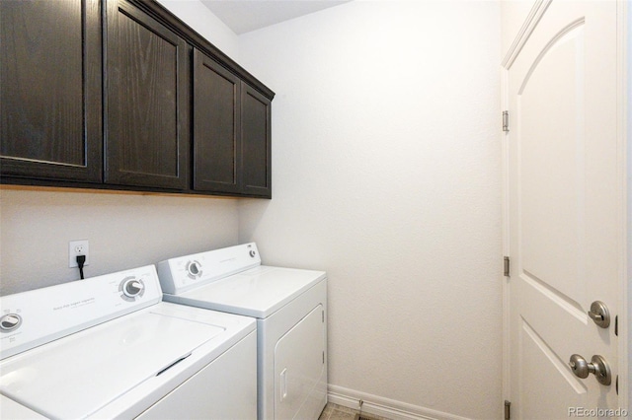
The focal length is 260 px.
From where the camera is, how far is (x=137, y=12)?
1.06 meters

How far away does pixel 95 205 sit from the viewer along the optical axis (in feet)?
4.01

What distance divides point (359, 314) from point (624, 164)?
1.51 metres

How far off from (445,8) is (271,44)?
1256 millimetres

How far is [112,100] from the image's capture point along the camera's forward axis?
0.96 meters

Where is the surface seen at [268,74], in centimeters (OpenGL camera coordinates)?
(-39, 109, -206)

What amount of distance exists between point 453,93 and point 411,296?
1304 millimetres

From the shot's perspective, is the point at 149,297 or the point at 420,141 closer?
the point at 149,297

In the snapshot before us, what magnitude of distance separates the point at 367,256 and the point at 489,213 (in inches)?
30.5

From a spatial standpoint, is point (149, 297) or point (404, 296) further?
point (404, 296)

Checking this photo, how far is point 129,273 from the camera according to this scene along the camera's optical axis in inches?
47.7

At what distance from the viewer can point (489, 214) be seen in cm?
151

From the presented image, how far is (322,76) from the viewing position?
1.89 meters

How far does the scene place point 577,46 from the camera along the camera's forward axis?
821 millimetres

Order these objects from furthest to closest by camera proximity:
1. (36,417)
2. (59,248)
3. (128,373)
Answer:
1. (59,248)
2. (128,373)
3. (36,417)

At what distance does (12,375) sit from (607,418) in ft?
5.44

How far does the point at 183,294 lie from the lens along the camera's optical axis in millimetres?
1340

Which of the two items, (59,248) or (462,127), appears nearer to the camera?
(59,248)

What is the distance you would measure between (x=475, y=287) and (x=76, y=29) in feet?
7.13

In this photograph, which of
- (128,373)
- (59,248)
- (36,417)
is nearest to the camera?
(36,417)

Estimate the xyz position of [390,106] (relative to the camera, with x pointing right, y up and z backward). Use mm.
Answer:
(498, 689, -1712)

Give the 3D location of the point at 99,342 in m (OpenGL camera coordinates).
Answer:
(-0.77, -0.47, -0.91)

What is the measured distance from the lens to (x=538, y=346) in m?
1.08
